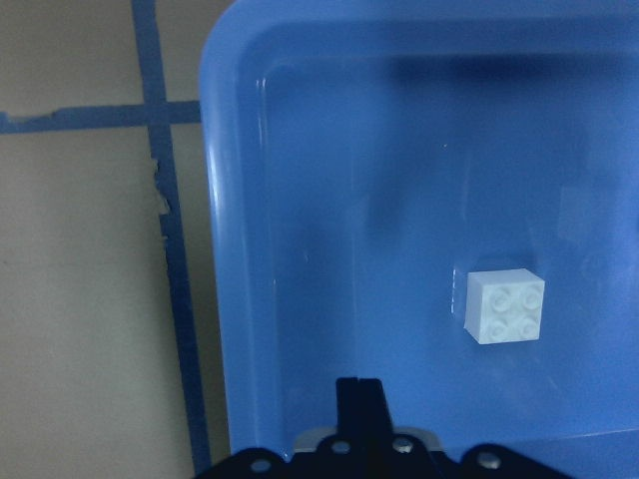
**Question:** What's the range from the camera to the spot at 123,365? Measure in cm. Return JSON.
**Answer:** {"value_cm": 23.9}

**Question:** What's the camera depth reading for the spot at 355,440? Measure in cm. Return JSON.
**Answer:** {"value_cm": 11.7}

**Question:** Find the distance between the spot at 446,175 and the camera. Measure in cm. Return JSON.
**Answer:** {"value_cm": 22.9}

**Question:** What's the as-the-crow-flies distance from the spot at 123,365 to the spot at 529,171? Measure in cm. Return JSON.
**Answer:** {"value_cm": 23.0}

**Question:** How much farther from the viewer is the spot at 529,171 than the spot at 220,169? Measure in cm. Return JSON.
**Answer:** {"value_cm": 4.6}

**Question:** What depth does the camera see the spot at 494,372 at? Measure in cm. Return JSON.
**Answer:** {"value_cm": 26.2}

